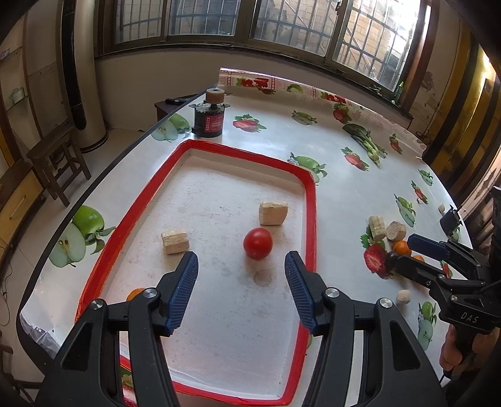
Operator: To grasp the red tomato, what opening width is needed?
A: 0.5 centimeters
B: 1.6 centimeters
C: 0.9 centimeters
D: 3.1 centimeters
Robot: D: 3.1 centimeters
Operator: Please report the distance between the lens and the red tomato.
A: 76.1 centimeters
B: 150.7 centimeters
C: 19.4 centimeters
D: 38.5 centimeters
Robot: C: 19.4 centimeters
